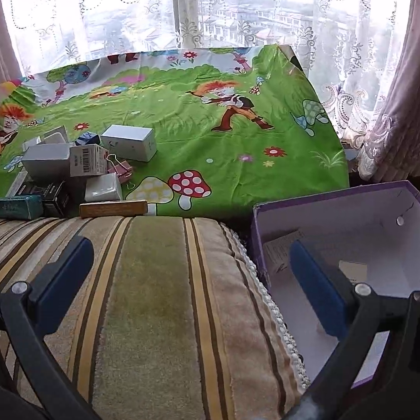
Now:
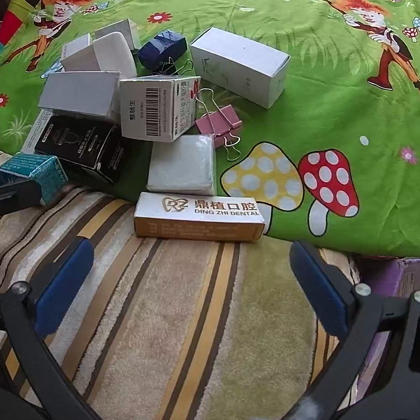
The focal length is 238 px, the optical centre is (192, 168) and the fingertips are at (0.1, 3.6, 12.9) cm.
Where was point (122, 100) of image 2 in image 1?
[71, 156]
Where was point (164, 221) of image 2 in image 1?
[96, 206]
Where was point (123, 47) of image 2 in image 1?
[63, 141]
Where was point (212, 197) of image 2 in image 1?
[120, 200]
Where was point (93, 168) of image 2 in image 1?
[53, 201]
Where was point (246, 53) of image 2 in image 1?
[132, 133]
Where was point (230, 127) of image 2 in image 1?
[126, 170]
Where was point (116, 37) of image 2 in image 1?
[58, 135]
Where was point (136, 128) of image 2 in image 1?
[78, 169]
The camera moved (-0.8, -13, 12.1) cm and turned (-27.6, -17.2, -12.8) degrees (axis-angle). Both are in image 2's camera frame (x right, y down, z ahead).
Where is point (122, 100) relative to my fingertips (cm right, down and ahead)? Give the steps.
Match in image 1: (71, 156)
Lens distortion: significant, but it mostly cancels in the depth
Without the rotation = (71, 156) rotated by (27.6, 17.2, 12.8) degrees = (158, 14)
Disparity in y = 14 - 100 = -86 px
Pixels from centre = 14 - 168 = -154 px
Depth = (focal length * move down - pixels from centre * move ahead) / disparity = (238 * (-13) - (-154) * 12.1) / (-86) = (-3094 - (-1863.4)) / (-86) = -1230.6 / (-86) = 14.3 cm
Right of the camera: about -4.5 cm
Down from the camera: about -4.3 cm
Offset = (right, down, depth) - fingertips = (-4.5, -4.3, 14.3) - (0.1, 3.6, 12.9) = (-4.6, -7.9, 1.4) cm
Between the fingers? no
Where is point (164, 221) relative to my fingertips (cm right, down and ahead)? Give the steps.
Match in image 1: (96, 206)
Lens distortion: small
Without the rotation = (96, 206) rotated by (27.6, 17.2, 12.8) degrees = (177, 75)
Disparity in y = 75 - 221 = -146 px
Pixels from centre = 75 - 168 = -93 px
Depth = (focal length * move down - pixels from centre * move ahead) / disparity = (238 * (-13) - (-93) * 12.1) / (-146) = (-3094 - (-1125.3)) / (-146) = -1968.7 / (-146) = 13.5 cm
Right of the camera = (x - centre x) * depth / focal length = (164 - 192) * 13.5 / 238 = -1.6 cm
Down from the camera = (y - centre y) * depth / focal length = (221 - 168) * 13.5 / 238 = 3.0 cm
Offset = (right, down, depth) - fingertips = (-1.6, 3.0, 13.5) - (0.1, 3.6, 12.9) = (-1.7, -0.6, 0.6) cm
Between the fingers? maybe
